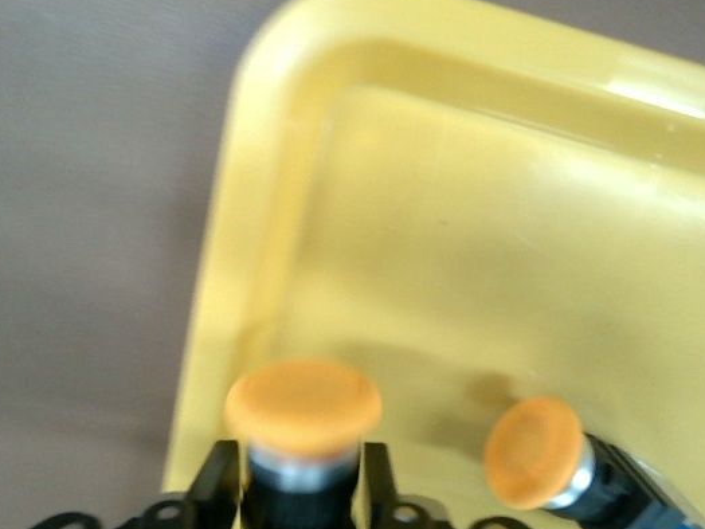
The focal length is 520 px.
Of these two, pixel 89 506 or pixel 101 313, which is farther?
pixel 89 506

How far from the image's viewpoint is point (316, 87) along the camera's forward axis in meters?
0.156

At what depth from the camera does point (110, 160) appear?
173 millimetres

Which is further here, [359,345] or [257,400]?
[359,345]

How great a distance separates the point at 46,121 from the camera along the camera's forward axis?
16.9 centimetres

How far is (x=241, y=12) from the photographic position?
0.536 ft

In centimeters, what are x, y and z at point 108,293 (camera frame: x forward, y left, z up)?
(18.4, 8.8, -1.0)

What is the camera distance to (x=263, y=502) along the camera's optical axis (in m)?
0.128

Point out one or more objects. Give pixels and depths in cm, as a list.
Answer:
- yellow button [304,402]: 13.6 cm

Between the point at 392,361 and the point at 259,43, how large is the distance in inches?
4.64

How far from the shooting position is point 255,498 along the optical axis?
0.427 ft

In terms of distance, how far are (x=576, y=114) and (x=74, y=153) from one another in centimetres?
16.5

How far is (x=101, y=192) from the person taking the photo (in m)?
0.175

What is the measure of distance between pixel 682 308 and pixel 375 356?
11.7 centimetres

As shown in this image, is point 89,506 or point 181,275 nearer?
point 181,275

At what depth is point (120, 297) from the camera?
185mm

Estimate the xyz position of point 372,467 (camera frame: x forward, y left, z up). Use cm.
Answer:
(13.7, -0.5, -5.5)

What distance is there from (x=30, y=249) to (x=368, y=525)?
0.484 ft
